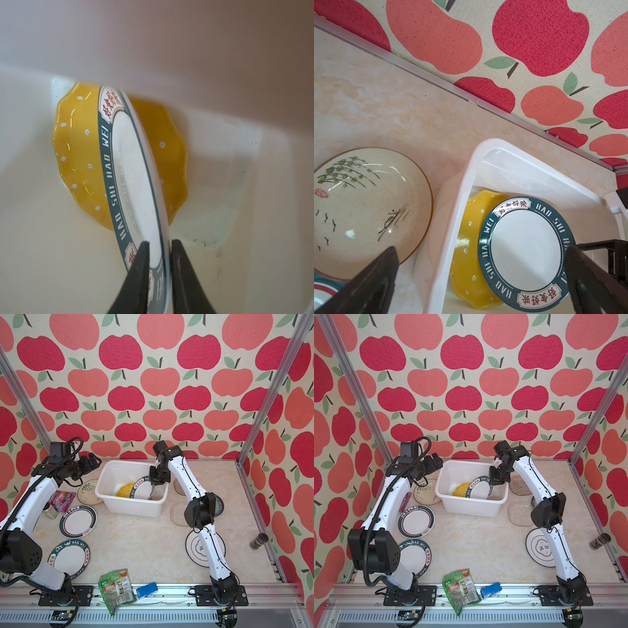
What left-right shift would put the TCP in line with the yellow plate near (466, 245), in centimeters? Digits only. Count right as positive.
-2.8
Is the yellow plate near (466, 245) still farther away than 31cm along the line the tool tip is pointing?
No
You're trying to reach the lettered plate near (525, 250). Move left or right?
right
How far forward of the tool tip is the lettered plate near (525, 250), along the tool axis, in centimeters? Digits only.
13.1
